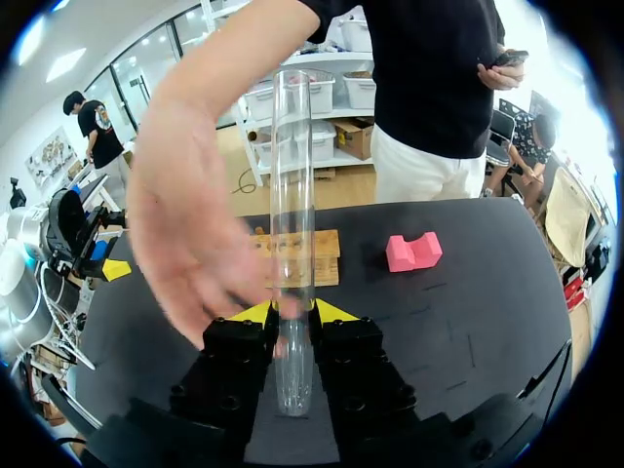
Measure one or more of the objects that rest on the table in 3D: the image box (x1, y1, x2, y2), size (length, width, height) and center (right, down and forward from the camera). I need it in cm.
1. pink foam block: [386, 232, 443, 272]; [8.3, 4.1, 4.1]; [15.5, 3.1, 29.0] cm

